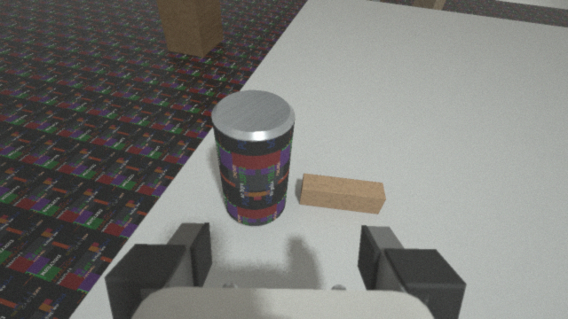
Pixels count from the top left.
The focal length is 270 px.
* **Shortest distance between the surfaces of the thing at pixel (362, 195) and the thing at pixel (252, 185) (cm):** 1.5
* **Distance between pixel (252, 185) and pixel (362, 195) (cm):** 11.9
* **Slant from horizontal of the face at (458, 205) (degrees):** 0
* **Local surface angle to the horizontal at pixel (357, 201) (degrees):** 90
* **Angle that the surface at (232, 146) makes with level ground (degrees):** 90
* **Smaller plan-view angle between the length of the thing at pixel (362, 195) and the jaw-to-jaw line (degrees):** 5
